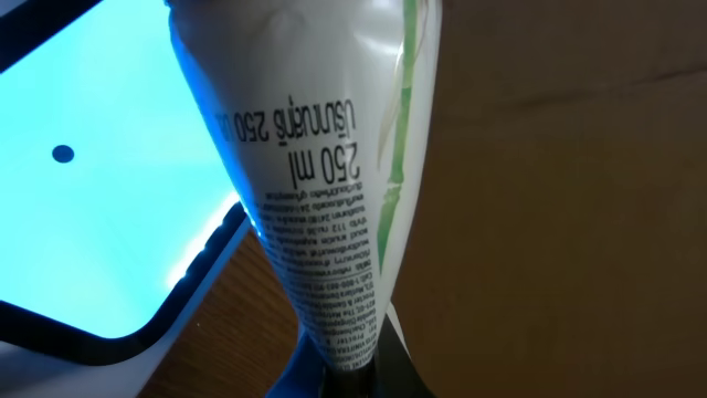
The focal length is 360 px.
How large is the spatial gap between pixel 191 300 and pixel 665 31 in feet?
0.652

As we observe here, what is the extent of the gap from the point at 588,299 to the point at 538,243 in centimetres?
8.9

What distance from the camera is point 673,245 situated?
229mm

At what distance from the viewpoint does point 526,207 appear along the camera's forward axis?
22.6cm

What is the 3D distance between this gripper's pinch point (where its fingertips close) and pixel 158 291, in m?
0.052

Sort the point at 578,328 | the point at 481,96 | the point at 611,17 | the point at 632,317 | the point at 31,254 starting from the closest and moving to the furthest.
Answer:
the point at 31,254
the point at 611,17
the point at 481,96
the point at 632,317
the point at 578,328

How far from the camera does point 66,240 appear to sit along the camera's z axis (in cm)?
7.7

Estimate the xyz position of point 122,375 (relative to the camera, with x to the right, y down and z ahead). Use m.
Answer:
(-0.058, 0.045, 0.090)

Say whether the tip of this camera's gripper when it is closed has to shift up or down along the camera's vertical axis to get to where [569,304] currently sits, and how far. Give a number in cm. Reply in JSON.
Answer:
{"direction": "down", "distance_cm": 5.6}

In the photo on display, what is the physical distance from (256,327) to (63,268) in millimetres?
169

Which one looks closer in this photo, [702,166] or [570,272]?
[702,166]

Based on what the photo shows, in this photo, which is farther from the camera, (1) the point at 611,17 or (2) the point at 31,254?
(1) the point at 611,17

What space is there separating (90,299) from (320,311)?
0.194 ft

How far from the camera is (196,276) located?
104 mm

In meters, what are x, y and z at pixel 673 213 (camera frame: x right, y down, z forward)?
(0.190, 0.010, 0.209)

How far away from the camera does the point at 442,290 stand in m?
0.321

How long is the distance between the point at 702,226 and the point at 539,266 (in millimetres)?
95

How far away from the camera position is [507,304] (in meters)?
0.319

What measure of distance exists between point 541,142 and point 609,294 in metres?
0.175

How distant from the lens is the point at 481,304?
328mm

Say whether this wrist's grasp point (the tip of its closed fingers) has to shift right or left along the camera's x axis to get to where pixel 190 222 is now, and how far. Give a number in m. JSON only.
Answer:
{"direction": "left", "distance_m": 0.045}

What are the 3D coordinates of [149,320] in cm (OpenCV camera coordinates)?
(-5.3, 3.2, 9.4)

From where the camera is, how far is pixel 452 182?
0.726 ft

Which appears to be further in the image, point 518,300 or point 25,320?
point 518,300

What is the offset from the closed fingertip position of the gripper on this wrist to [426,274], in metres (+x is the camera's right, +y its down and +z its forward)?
(0.066, 0.031, 0.212)

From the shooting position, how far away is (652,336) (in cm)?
31.7

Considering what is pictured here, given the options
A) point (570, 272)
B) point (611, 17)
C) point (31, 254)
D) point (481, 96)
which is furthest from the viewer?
point (570, 272)
